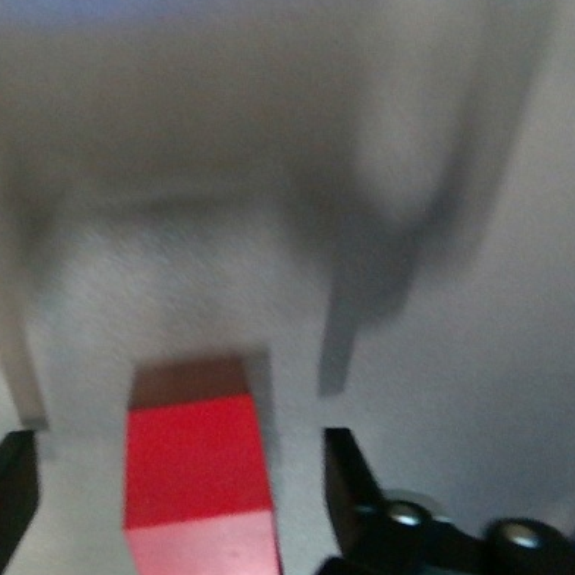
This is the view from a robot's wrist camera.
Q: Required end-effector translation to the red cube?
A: Move the gripper 0.6 cm right, 0.3 cm down and 3.4 cm back.
